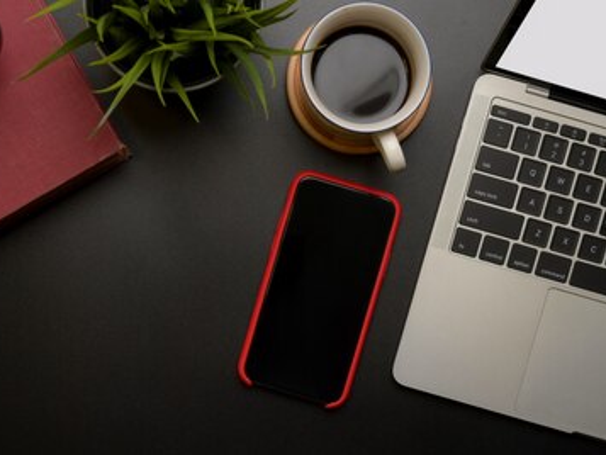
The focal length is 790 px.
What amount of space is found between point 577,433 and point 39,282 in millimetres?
469

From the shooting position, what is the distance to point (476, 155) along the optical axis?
2.17ft

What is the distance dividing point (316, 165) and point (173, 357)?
0.20m

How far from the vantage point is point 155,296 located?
2.18 ft

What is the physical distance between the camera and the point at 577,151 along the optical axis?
2.18ft

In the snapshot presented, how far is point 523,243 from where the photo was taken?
2.17 ft

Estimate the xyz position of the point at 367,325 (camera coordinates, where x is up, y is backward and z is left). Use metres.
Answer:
(-0.08, -0.66, -0.05)

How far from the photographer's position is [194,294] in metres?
0.66

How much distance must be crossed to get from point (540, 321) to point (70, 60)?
439 millimetres

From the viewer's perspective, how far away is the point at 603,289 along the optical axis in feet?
2.19

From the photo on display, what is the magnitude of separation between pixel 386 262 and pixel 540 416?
18cm

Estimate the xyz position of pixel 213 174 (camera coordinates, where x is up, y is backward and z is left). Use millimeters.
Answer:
(45, -665, 77)

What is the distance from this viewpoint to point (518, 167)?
661 millimetres

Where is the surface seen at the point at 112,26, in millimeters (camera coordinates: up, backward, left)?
(143, -554, 136)

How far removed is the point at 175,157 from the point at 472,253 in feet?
0.86

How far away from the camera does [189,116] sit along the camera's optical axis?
0.66 metres

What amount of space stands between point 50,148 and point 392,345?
326mm

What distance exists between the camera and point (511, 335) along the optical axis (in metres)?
0.66
